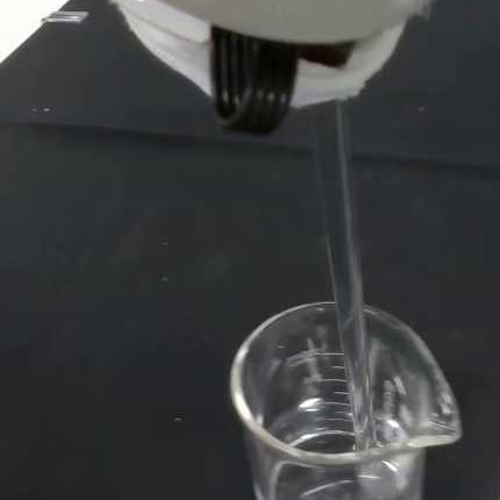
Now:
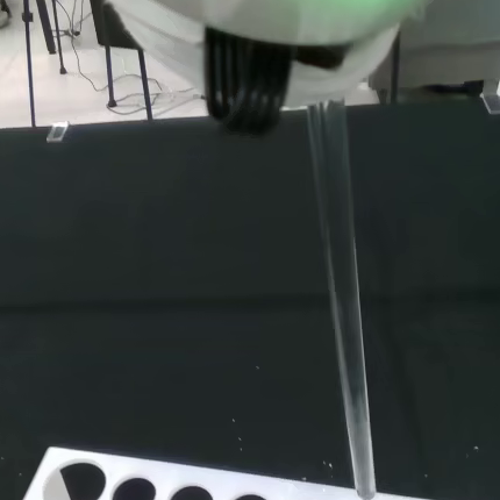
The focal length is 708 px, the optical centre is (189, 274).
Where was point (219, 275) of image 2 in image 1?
out of view
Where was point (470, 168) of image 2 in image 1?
out of view
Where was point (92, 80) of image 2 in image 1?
out of view
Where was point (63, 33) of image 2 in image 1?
out of view
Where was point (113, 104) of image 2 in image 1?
out of view
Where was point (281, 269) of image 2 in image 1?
out of view
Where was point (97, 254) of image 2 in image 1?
[496, 109]
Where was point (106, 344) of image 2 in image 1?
out of view
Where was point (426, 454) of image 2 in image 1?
out of view
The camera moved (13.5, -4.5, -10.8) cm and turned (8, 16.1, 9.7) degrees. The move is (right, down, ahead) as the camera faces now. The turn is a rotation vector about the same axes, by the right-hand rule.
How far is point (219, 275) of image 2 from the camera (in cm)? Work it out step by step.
In image 1: out of view, so can't triangulate
Depth by eye ≈ 61.6 cm
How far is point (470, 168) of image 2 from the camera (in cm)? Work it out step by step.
In image 1: out of view, so can't triangulate
Depth by eye ≈ 70.5 cm
